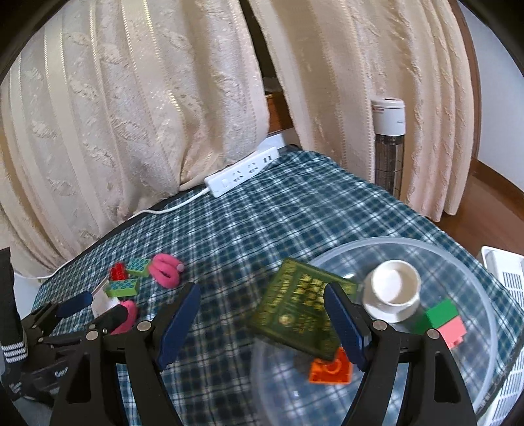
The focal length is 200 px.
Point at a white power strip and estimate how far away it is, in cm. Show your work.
Pixel: (242, 175)
Edges: (238, 161), (248, 179)
Size in the image = sqrt((248 - 238)**2 + (179 - 161)**2) = 21 px
Real size ~ 4.5 cm
Depth = focal length * real size / size in the image = 200 * 4.5 / 21 = 42.9 cm
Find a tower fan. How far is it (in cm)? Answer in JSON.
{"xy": [390, 138], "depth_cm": 42.7}
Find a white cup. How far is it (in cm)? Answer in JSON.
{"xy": [393, 288], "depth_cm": 15.6}
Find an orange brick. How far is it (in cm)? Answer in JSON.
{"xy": [331, 367], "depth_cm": 12.3}
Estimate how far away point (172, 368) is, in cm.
16.9
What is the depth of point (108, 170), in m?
0.390
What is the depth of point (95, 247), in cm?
46.1
